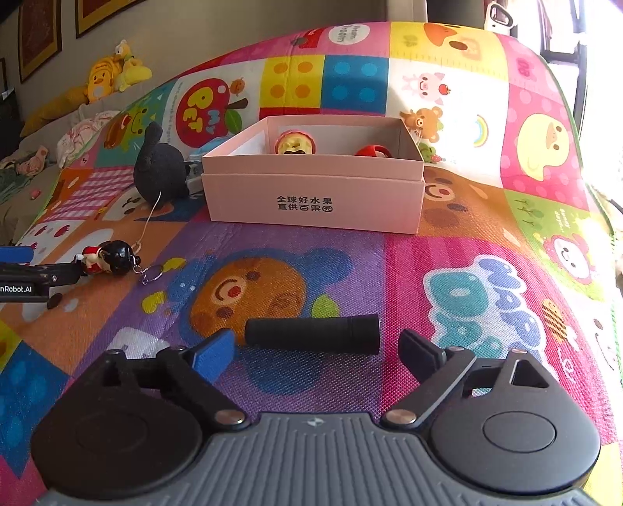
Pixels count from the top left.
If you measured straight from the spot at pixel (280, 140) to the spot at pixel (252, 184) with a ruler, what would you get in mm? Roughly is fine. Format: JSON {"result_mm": 141}
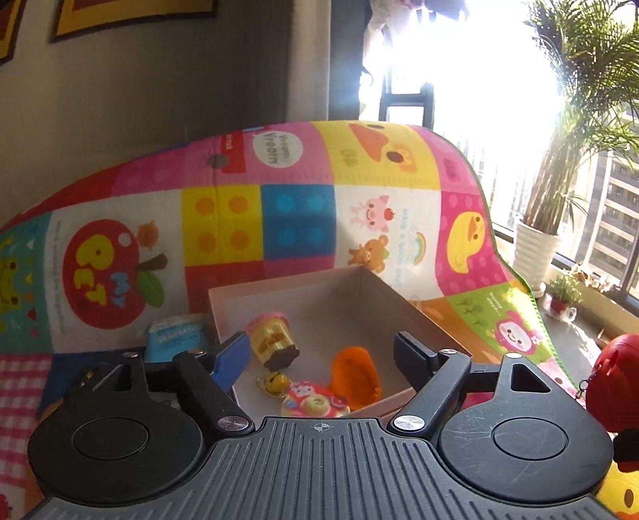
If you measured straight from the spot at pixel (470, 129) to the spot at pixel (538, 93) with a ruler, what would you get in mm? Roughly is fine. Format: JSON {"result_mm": 735}
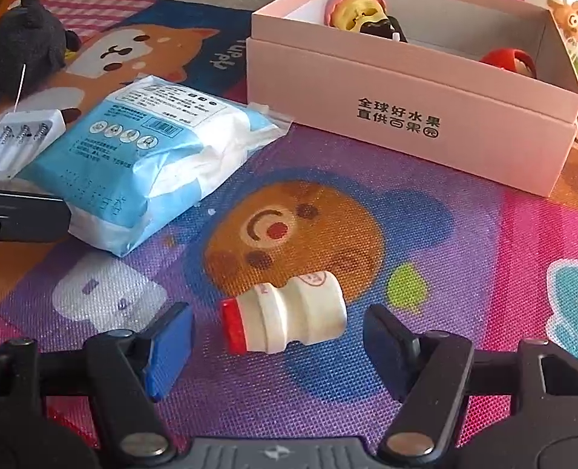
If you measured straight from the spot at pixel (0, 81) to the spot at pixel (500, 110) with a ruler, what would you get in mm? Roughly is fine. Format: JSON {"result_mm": 348}
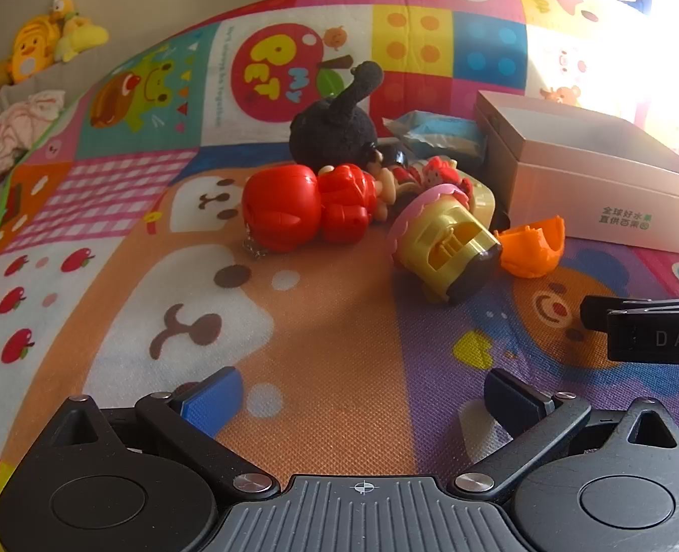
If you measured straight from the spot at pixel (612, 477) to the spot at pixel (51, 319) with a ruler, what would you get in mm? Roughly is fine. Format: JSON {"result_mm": 278}
